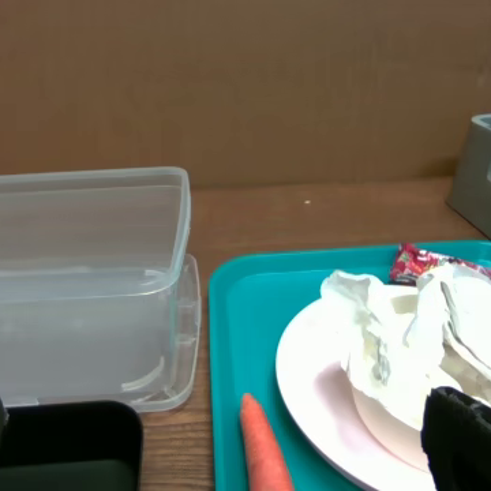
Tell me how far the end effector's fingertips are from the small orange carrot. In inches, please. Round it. Around 6 inches.
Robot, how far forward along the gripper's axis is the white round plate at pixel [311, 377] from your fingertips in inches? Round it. Around 6 inches.
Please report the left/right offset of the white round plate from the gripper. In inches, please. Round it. 3 inches to the right.
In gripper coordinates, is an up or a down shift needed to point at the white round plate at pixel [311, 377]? Down.
